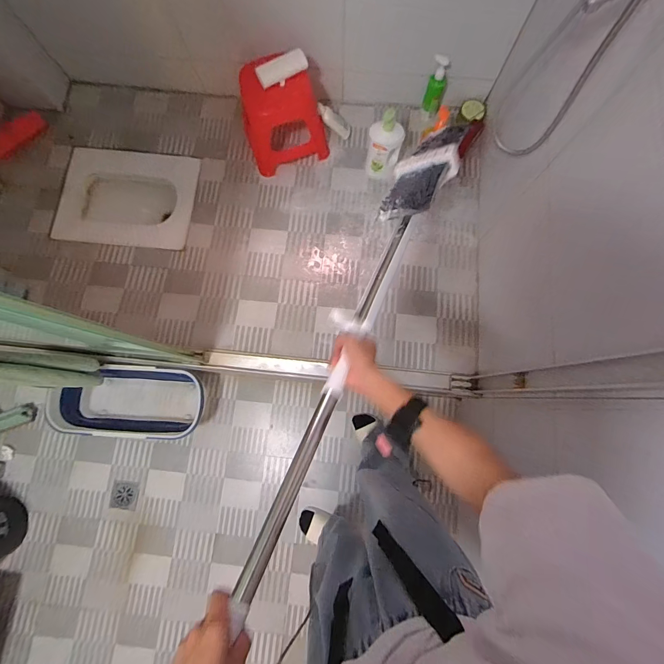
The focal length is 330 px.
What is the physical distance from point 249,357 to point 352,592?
0.817 m

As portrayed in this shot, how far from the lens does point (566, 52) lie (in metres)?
0.866

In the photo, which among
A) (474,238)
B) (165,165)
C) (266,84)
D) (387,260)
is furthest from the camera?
(165,165)

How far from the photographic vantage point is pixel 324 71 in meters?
1.423

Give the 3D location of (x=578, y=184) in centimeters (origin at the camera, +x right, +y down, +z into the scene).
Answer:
(57.1, -34.2, 77.6)

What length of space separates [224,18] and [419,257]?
116.2 cm

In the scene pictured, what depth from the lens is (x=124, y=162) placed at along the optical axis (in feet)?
4.713

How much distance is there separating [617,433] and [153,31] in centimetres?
190.5

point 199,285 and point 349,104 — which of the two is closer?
point 199,285

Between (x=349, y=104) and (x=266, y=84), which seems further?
(x=349, y=104)

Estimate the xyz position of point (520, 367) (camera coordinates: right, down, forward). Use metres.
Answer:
(0.509, 0.097, 0.905)

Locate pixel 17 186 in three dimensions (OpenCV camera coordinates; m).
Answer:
(-1.306, -0.605, 1.389)

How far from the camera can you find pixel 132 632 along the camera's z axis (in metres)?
1.215

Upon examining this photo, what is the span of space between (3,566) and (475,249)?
2.132 m

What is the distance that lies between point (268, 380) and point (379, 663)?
1.005 meters

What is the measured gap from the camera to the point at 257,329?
1.253 meters

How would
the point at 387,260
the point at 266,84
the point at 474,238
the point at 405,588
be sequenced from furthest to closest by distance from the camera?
the point at 474,238 → the point at 266,84 → the point at 387,260 → the point at 405,588

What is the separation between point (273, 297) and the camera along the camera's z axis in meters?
1.273

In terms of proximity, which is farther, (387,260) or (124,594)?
(124,594)

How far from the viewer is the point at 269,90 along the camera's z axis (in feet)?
3.838

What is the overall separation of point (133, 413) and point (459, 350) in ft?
4.261

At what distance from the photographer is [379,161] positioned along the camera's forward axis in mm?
1300

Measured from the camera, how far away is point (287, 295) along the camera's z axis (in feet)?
4.191
